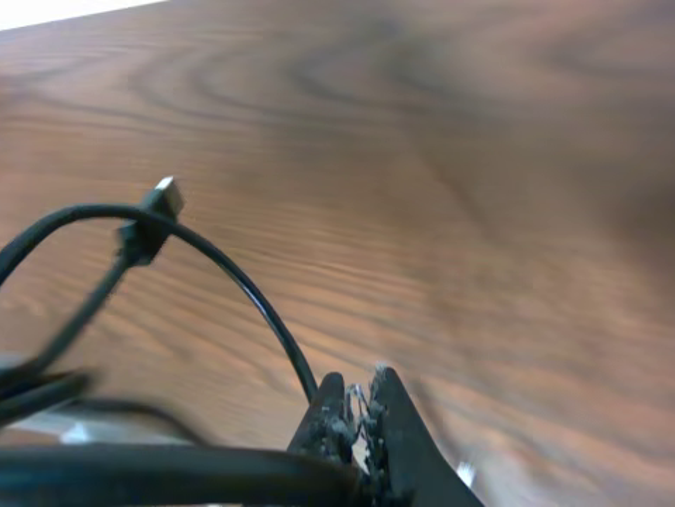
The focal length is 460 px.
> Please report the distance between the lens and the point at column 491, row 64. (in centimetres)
Close to 30 cm.
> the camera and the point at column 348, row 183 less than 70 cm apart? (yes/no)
yes
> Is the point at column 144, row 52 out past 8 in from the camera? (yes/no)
yes
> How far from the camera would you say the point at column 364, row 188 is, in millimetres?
Maybe 320 mm.
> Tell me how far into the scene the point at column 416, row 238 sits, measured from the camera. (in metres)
That's 0.29 m.
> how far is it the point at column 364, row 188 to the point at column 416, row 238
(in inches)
Looks like 2 in.
